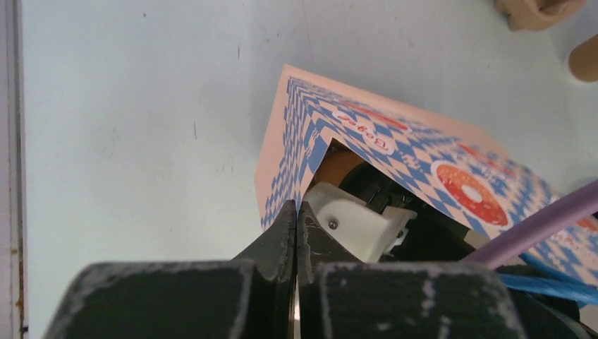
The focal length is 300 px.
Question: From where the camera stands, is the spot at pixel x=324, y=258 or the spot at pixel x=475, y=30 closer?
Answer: spot at pixel x=324, y=258

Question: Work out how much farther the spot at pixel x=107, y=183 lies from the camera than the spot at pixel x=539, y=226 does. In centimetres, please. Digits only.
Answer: 35.9

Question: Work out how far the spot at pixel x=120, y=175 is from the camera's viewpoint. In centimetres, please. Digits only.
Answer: 44.6

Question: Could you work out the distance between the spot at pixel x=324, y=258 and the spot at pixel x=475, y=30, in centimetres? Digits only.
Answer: 58.0

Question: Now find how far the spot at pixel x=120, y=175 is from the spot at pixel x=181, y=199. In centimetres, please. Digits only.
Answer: 9.6

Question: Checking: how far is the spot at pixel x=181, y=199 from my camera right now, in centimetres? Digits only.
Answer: 45.1

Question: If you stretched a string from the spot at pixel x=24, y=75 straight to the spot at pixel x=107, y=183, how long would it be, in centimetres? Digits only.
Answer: 20.3

